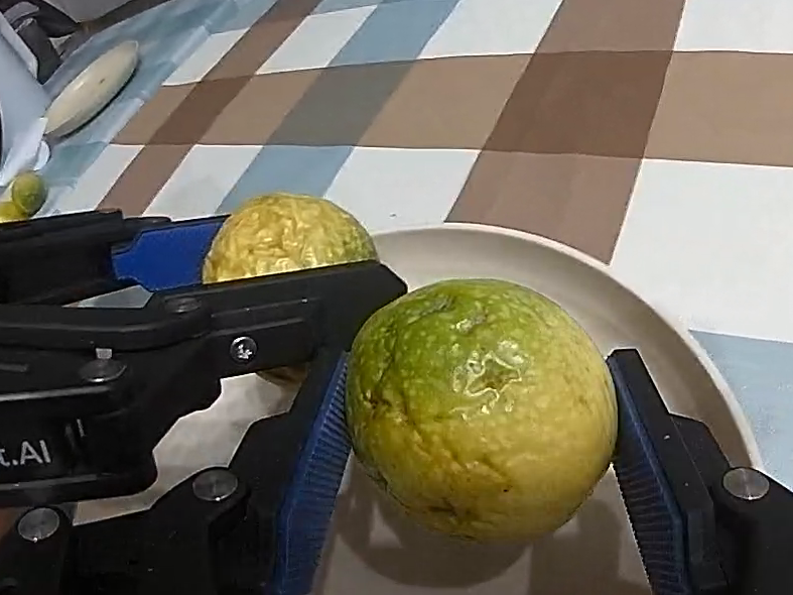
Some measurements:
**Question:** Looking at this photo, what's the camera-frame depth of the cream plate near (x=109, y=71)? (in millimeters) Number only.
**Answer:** 783

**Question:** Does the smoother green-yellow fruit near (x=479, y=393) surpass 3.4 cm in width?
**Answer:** Yes.

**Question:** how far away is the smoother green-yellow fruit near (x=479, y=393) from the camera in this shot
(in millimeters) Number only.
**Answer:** 93

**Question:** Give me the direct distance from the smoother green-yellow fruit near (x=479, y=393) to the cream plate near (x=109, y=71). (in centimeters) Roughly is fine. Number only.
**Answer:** 91

